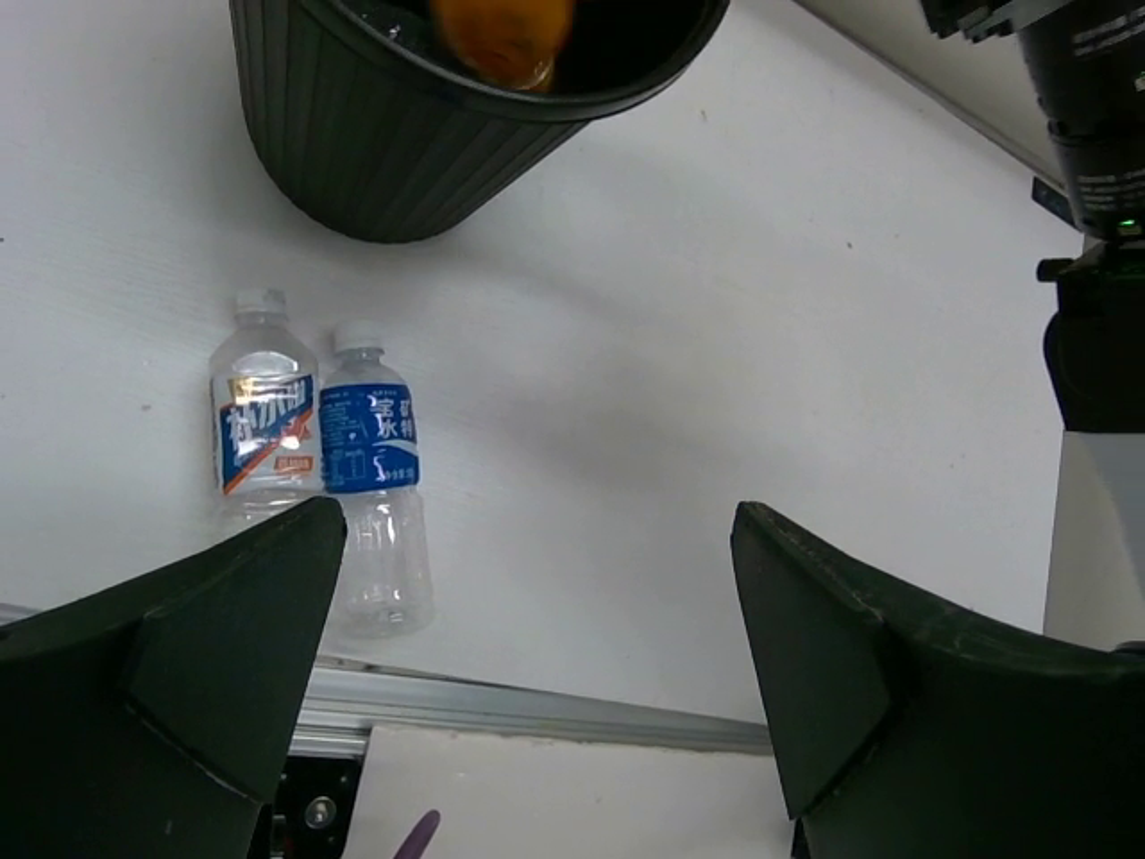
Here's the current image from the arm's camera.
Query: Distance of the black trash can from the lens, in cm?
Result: 33.6
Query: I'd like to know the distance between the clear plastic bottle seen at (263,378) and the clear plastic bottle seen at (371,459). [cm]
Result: 8.0
